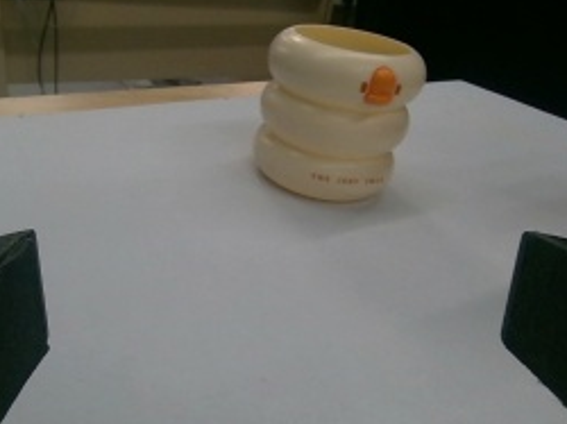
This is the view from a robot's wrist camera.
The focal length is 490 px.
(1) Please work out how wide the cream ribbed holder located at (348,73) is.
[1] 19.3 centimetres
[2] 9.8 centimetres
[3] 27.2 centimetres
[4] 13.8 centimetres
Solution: [2]
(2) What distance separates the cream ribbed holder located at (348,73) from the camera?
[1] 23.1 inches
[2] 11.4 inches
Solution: [2]
